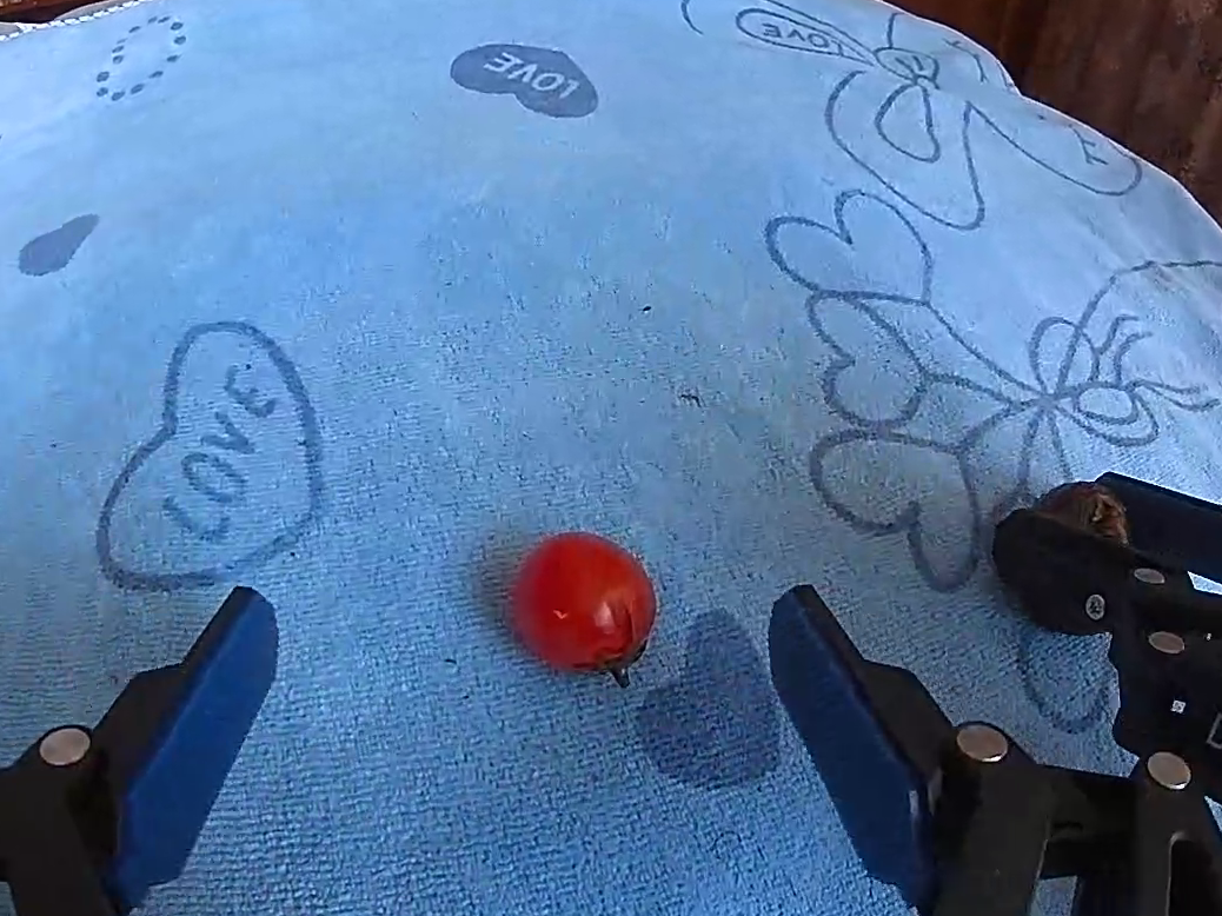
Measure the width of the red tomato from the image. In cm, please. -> Roughly 2.8 centimetres
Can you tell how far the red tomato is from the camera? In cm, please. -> Roughly 12.5 centimetres
